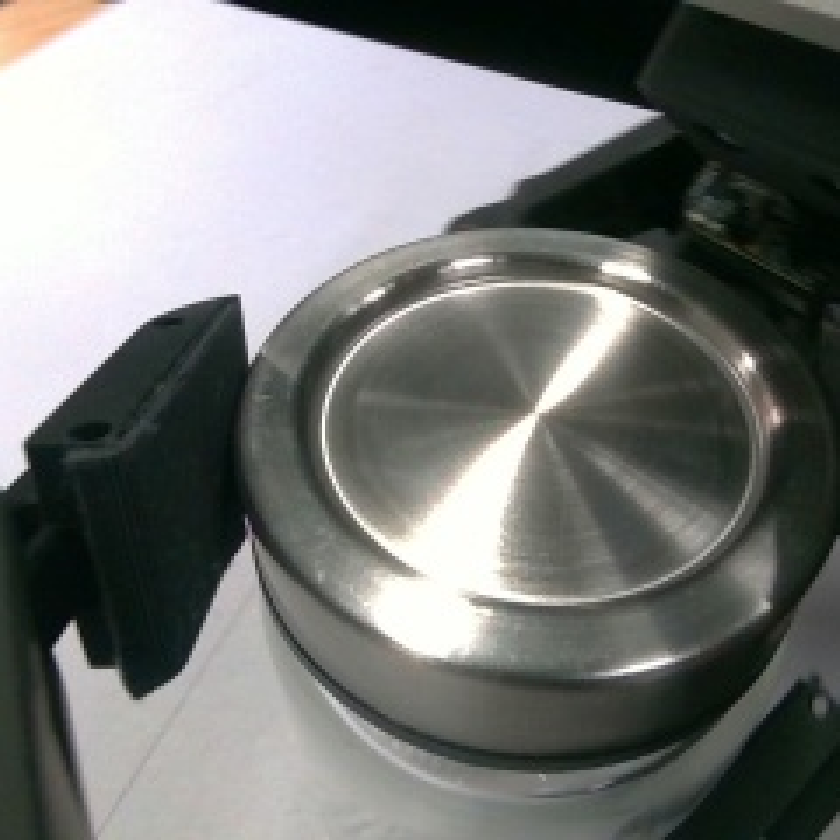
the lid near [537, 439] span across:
6.7 centimetres
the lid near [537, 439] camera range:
9.3 centimetres
